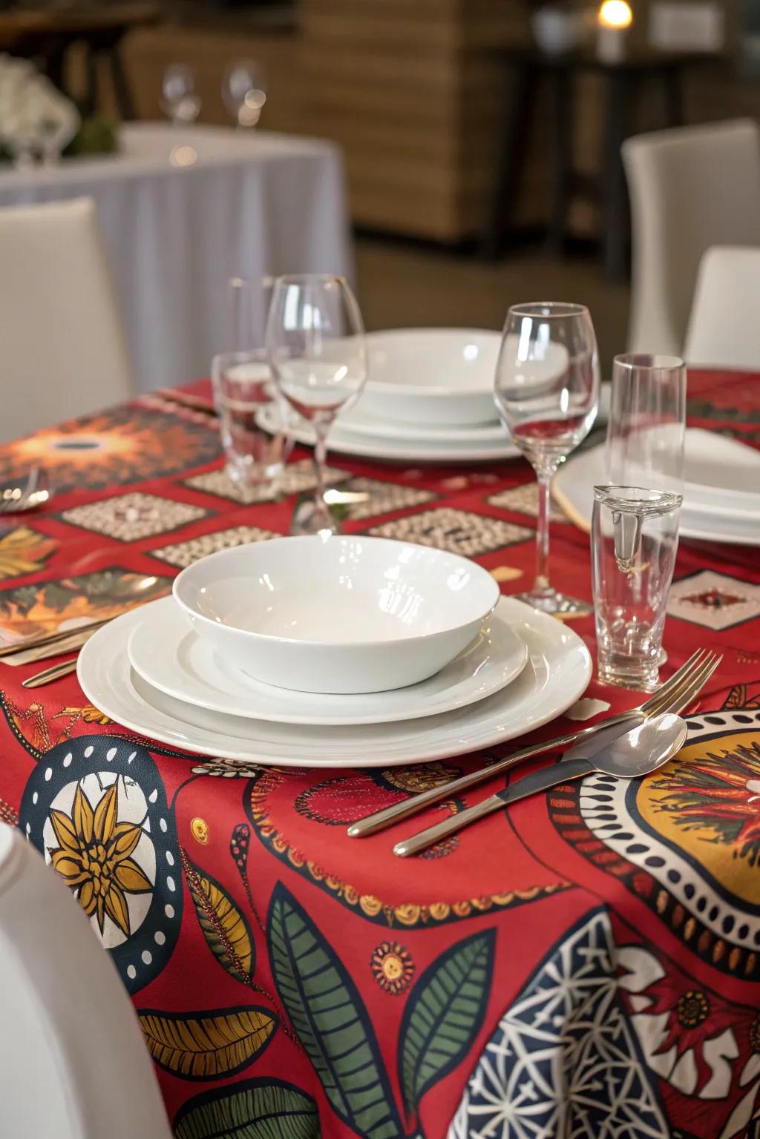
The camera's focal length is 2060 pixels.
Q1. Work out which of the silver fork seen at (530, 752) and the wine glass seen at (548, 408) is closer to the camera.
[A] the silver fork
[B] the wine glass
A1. [A] the silver fork

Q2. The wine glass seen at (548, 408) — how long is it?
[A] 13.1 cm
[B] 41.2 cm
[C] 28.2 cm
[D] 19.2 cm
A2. [D] 19.2 cm

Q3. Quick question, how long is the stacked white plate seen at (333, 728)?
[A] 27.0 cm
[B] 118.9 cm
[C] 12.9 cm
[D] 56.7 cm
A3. [A] 27.0 cm

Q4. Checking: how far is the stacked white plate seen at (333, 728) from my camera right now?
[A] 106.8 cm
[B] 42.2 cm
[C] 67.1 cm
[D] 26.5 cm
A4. [A] 106.8 cm

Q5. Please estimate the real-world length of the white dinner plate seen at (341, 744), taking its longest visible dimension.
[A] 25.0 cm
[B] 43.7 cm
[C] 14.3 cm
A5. [A] 25.0 cm

